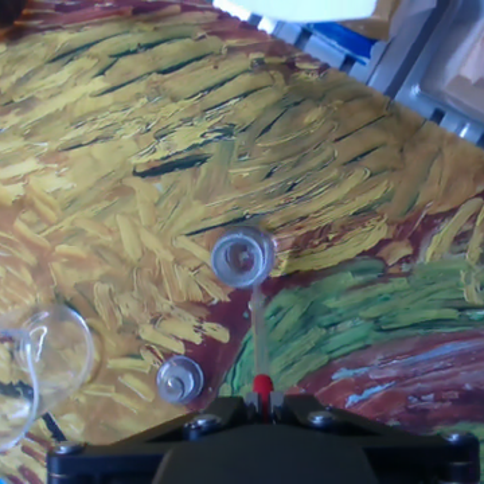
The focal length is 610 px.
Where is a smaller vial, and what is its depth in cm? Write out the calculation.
Position in the image: (179, 375)
Edge pixels: (180, 356), (180, 404)
Span in pixels = 404 - 356 = 48 px
True span ≈ 3.7 cm
Distance = focal length × true span / span in pixels = 610 × 3.7 / 48 = 47.0 cm
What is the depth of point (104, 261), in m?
0.490
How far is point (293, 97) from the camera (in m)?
0.468
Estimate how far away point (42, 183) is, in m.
0.489
